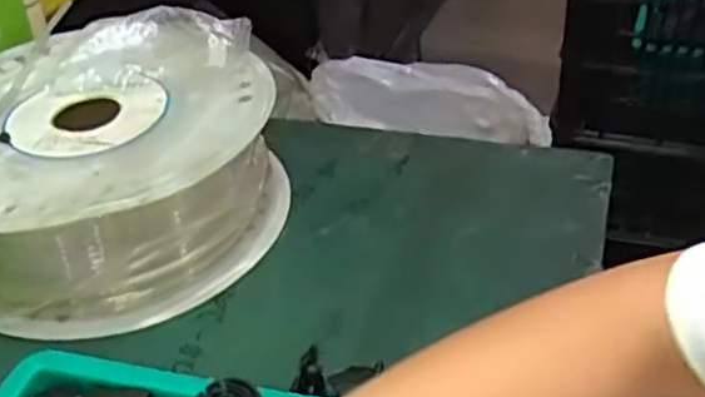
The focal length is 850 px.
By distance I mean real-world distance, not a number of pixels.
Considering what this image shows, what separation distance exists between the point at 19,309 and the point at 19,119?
0.511 feet

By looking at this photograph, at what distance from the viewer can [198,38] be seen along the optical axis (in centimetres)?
73.6

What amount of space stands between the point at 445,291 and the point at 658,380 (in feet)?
1.05

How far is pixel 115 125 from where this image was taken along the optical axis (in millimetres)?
660

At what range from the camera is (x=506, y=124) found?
161.7 centimetres

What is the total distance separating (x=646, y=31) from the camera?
93.7 cm

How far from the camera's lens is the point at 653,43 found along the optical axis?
0.95 m

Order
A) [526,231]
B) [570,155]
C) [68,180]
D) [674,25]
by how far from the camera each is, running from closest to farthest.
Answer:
[68,180], [526,231], [570,155], [674,25]

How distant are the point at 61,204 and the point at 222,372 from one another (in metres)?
0.16

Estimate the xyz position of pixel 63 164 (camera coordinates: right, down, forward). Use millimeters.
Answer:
(-216, -25, 625)

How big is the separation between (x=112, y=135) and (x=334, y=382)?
0.856 feet

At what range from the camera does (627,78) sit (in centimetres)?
97.5

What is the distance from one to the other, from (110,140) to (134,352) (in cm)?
16.3

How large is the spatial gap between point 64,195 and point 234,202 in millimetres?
164

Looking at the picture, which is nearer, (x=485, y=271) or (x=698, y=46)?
(x=485, y=271)

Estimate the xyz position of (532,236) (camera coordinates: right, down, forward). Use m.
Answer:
(0.142, 0.029, 0.677)

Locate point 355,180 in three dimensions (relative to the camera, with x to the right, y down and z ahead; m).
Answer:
(0.002, -0.016, 0.747)

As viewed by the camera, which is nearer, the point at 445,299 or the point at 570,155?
the point at 445,299

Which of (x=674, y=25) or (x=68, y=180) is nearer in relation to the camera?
(x=68, y=180)

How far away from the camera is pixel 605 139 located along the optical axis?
102.1 cm

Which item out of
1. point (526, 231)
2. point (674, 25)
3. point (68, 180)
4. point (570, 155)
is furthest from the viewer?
point (674, 25)

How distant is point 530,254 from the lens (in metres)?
0.67

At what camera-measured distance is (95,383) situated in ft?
1.61
